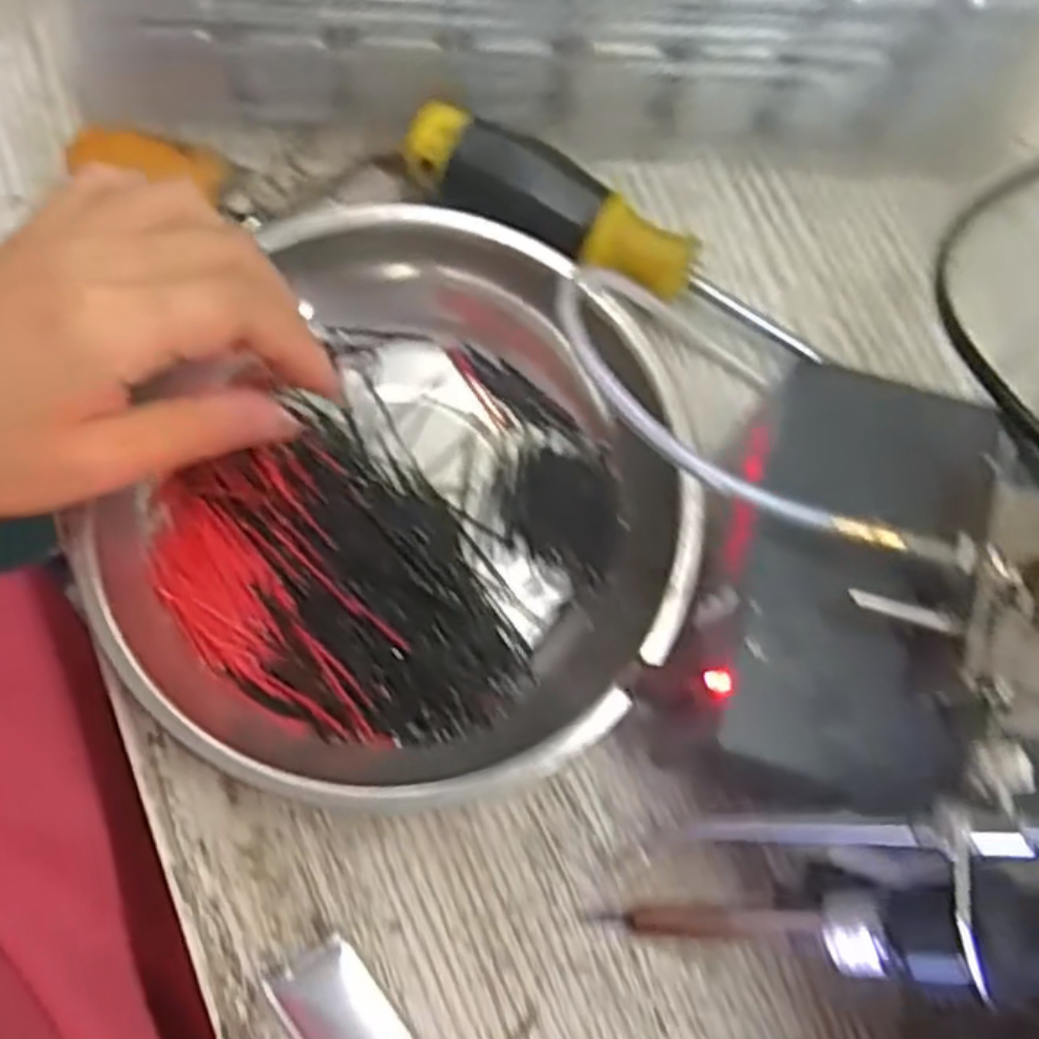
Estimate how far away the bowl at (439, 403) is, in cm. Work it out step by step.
Edges: (57, 526), (704, 522)
Real size ≈ 20.5 cm
Size in pixels = sqrt((704 - 57)^2 + (526 - 522)^2) = 647 px
Focal length ≈ 970 px
Depth = focal length * real size / size in pixels = 970 * 20.5 / 647 = 30.7 cm
